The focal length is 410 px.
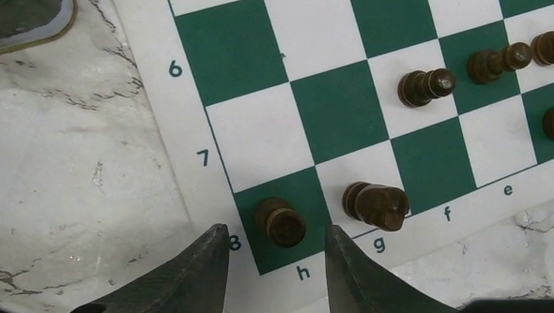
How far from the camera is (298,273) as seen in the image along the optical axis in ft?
0.572

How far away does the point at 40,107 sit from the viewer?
0.157 m

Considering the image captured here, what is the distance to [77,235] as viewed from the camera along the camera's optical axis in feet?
0.522

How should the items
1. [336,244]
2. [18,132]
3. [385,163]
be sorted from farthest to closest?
[385,163] → [18,132] → [336,244]

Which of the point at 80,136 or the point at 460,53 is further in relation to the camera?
the point at 460,53

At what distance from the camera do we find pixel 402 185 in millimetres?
184

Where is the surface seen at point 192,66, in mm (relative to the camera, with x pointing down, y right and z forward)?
(-36, -33, 166)

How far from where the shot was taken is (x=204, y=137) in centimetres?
16.7

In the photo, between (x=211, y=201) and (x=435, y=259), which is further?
(x=435, y=259)

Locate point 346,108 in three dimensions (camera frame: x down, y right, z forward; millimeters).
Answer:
(-21, 30, 178)

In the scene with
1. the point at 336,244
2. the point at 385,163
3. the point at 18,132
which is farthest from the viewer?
the point at 385,163

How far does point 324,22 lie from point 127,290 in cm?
13.5

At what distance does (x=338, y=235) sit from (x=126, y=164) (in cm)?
8.9

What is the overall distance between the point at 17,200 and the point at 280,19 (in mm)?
125

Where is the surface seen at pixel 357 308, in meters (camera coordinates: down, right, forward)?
(0.028, 0.015, 0.074)

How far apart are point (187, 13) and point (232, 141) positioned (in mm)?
54

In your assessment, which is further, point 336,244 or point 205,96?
point 205,96

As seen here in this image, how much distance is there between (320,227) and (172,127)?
75mm

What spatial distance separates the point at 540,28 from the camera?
19.8 cm

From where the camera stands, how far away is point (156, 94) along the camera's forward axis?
16.4 centimetres

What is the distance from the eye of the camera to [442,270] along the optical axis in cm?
18.9

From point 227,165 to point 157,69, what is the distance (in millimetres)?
46

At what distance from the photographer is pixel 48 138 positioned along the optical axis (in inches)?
6.20
